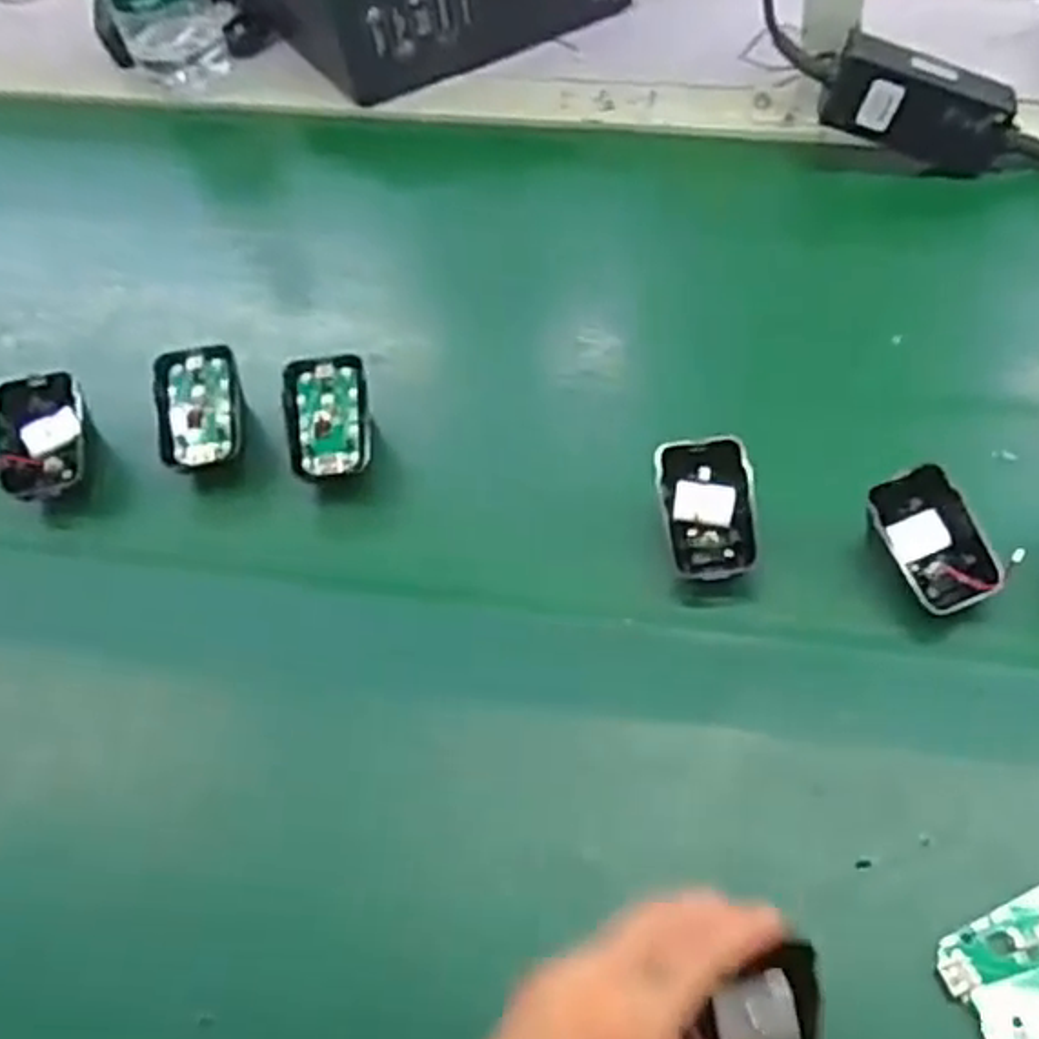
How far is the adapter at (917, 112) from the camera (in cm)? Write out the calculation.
Edge pixels: (829, 79), (1006, 145)
Real span ≈ 11.9 cm
Span in the image = √((1006 − 829)² + (145 − 79)²) = 189 px
Focal length ≈ 1040 px
Distance from the camera = focal length × real span ÷ span in the image = 1040 × 11.9 ÷ 189 = 65.5 cm
